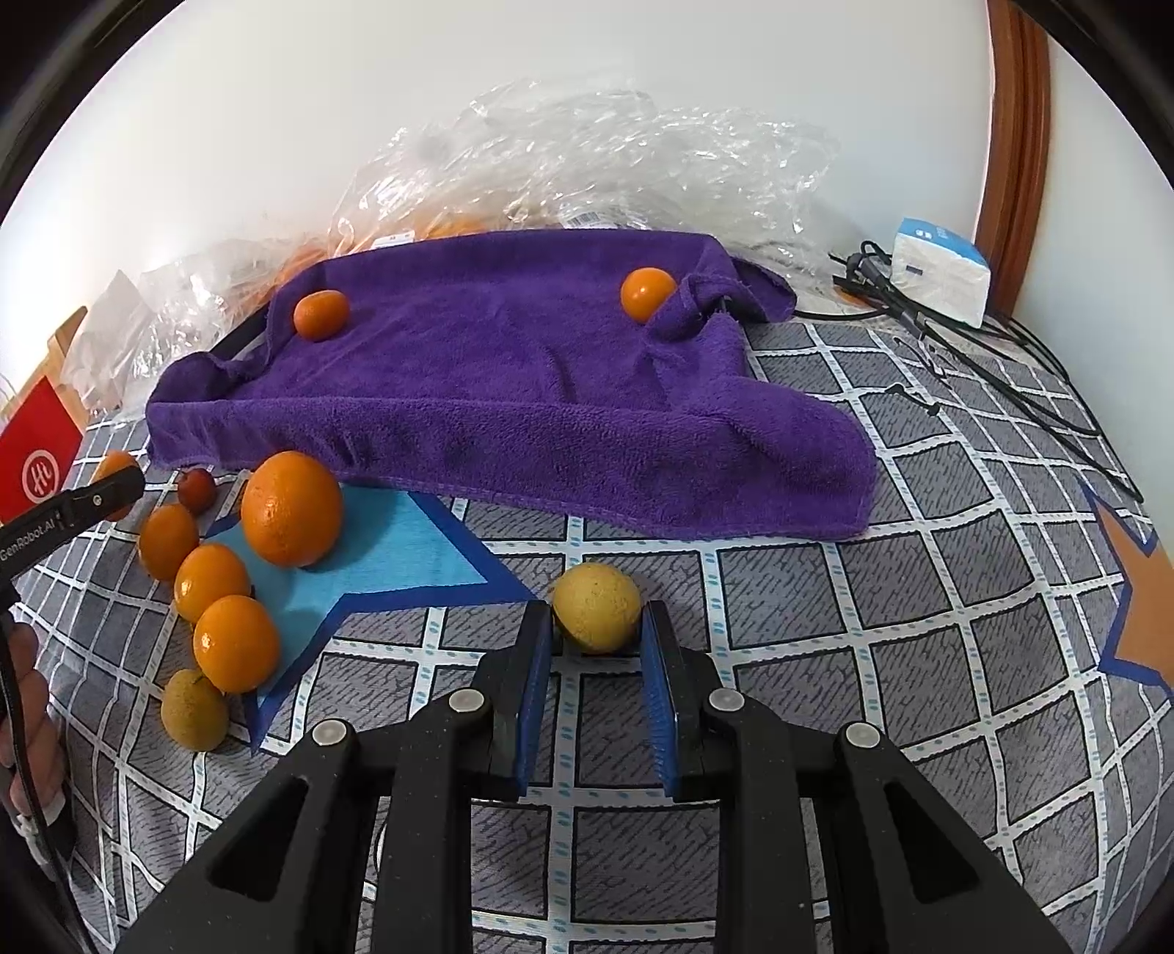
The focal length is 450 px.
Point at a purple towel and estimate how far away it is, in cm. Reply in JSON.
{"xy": [486, 369], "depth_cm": 20.9}
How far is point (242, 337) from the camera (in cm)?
24.2
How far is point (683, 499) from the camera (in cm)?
13.8
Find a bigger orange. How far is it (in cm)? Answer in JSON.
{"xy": [291, 508], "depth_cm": 12.6}
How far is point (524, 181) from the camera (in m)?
0.324
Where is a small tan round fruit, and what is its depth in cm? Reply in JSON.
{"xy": [593, 597], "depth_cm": 10.9}
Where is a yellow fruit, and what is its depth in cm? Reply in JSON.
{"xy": [213, 571], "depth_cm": 11.6}
